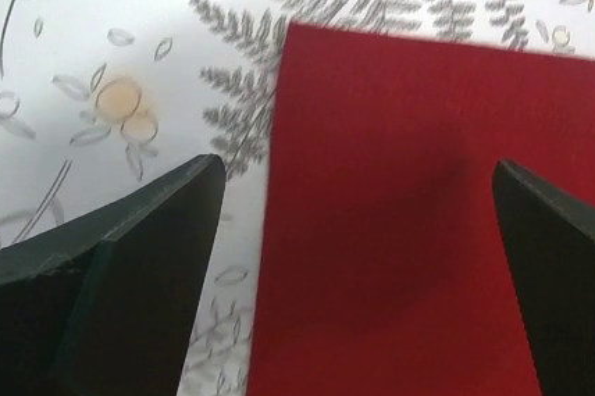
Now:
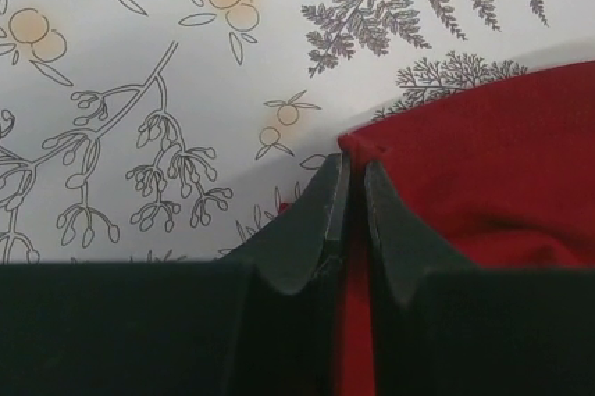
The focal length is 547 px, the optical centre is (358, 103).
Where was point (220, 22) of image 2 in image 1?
[115, 137]
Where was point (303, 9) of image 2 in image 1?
[205, 113]
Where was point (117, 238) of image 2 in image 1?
hidden
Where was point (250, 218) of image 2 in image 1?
hidden
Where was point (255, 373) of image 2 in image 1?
on the gripper
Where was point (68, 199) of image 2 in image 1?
out of view
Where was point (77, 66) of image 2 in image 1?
out of view
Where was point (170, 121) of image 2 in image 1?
hidden
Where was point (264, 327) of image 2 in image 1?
on the gripper
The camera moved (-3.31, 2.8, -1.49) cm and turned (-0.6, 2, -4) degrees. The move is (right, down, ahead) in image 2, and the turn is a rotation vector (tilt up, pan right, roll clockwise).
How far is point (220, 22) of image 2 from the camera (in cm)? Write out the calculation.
Match in image 1: (115, 137)
Lens distortion: small
Without the rotation = (115, 137) rotated by (0.6, -2, 4) degrees = (90, 114)
Shift in x = 90 - 220 = -130 px
Pixels from centre = 90 - 358 = -268 px
Depth = (focal length * move right - pixels from centre * move ahead) / shift = (547 * (-3.31) - (-268) * (-1.49)) / (-130) = (-1810.57 - 399.32) / (-130) = -2209.89 / (-130) = 17.0 cm
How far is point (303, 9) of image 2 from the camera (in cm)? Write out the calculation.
Match in image 1: (205, 113)
Lens distortion: small
Without the rotation = (205, 113) rotated by (0.6, -2, 4) degrees = (184, 96)
Shift in x = 184 - 303 = -119 px
Pixels from centre = 184 - 358 = -174 px
Depth = (focal length * move right - pixels from centre * move ahead) / shift = (547 * (-3.31) - (-174) * (-1.49)) / (-119) = (-1810.57 - 259.26) / (-119) = -2069.83 / (-119) = 17.4 cm
